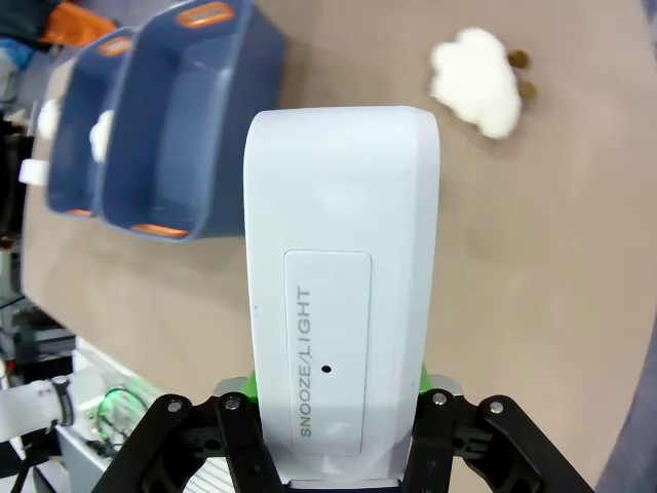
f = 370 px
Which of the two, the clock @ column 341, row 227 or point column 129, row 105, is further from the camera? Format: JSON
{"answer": "point column 129, row 105"}
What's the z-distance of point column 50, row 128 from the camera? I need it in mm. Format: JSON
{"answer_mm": 608}
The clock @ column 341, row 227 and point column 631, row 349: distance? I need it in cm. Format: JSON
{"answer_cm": 33.9}
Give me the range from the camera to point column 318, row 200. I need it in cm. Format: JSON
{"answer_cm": 7.9}
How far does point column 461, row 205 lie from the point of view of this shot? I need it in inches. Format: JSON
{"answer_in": 12.7}
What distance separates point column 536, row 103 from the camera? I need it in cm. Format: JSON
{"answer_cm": 29.0}
